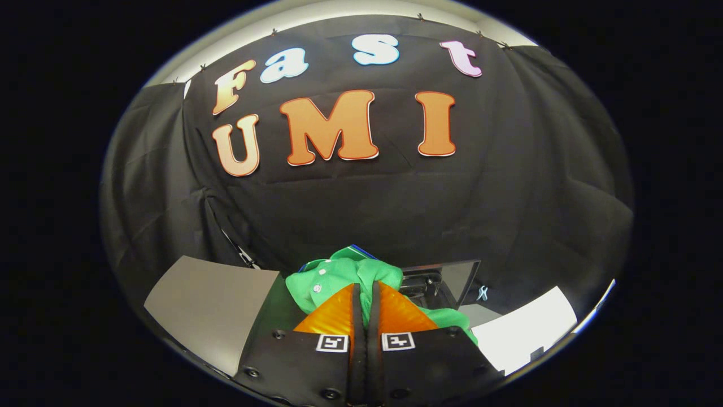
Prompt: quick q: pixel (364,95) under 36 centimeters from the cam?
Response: Nope

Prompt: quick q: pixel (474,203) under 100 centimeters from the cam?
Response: Yep

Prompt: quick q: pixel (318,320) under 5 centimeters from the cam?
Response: Nope

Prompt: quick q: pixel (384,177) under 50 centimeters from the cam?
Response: Nope

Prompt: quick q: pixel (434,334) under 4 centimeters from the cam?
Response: Nope

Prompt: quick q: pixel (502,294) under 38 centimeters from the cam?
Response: Nope

